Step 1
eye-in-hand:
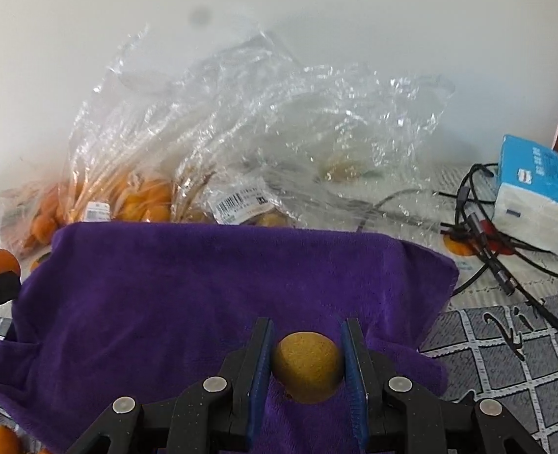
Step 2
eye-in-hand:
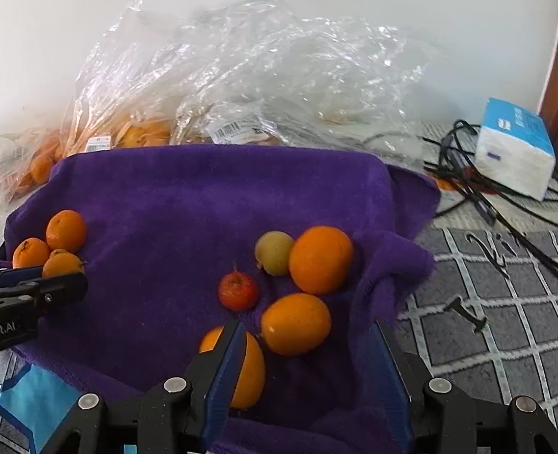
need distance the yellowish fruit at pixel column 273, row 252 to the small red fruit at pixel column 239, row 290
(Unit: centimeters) 3.0cm
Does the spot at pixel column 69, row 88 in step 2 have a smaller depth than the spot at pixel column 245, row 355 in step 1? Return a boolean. False
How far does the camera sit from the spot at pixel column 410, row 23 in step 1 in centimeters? 25.0cm
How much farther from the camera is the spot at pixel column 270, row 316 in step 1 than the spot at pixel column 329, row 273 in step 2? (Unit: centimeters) 5.2cm
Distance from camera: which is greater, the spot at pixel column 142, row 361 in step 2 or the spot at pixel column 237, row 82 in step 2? The spot at pixel column 237, row 82 in step 2
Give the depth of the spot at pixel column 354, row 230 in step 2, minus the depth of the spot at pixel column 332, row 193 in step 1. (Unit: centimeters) -6.9cm
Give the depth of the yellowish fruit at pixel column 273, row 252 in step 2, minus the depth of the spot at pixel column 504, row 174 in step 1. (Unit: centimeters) -5.0cm
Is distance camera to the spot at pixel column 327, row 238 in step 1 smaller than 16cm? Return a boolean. False
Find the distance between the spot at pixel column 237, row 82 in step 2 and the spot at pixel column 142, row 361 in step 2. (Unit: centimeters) 27.3cm
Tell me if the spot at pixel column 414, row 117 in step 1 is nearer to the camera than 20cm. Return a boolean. False
